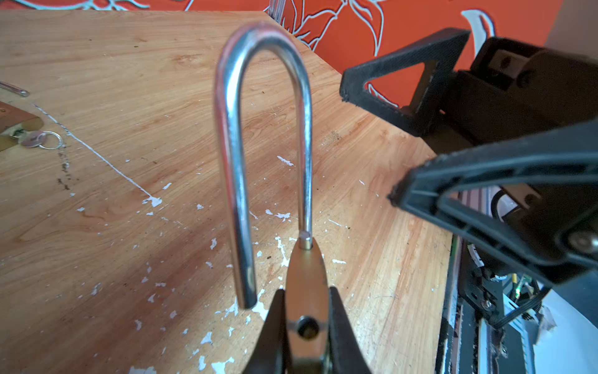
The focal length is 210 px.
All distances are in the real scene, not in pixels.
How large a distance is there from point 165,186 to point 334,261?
21.7 cm

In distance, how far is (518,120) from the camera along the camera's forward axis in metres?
0.107

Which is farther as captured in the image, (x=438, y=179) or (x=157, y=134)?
(x=157, y=134)

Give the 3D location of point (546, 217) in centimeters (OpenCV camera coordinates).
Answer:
(9.1, 1.3, 7.9)

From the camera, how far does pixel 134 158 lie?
24.4 cm

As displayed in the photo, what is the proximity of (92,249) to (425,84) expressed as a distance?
29.7cm

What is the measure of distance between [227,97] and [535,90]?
134 millimetres

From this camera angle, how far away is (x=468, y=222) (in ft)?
0.249

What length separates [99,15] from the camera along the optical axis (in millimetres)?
356

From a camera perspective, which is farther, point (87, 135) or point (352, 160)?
point (352, 160)

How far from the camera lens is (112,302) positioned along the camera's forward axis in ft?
0.563

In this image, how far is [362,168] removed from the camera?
39.2cm

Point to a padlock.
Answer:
[307,278]

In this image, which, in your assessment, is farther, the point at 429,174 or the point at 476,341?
the point at 476,341

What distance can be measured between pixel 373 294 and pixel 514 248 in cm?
21.0

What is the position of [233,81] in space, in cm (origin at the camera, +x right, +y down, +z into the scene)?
(-1.7, -2.2, 5.0)

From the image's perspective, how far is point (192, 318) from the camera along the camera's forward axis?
184 millimetres

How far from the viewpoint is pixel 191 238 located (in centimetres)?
22.0
